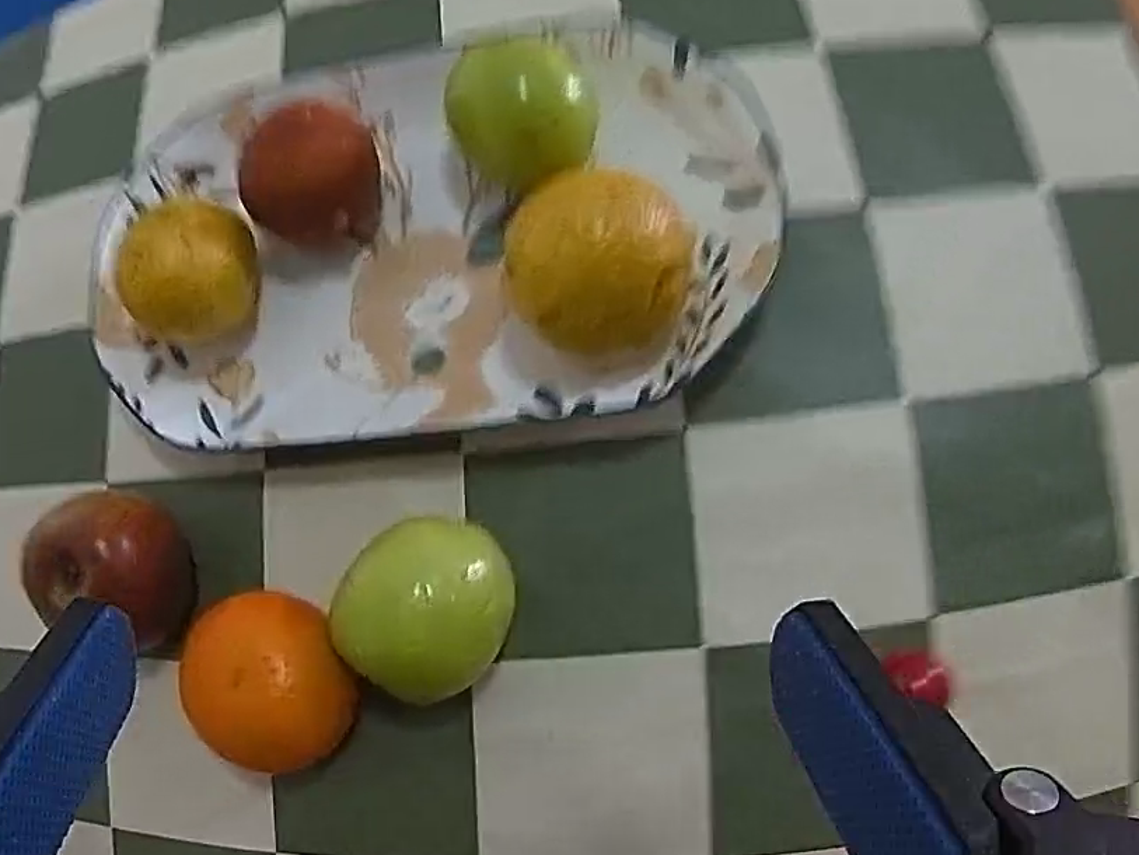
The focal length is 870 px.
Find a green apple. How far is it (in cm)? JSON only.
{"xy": [428, 597], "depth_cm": 25.3}
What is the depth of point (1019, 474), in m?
0.254
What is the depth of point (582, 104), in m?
0.290
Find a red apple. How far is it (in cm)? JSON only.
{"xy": [108, 547], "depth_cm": 28.8}
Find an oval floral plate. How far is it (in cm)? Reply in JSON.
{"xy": [388, 338], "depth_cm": 32.8}
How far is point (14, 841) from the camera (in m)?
0.074
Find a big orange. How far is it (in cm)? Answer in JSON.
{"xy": [264, 687], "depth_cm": 26.1}
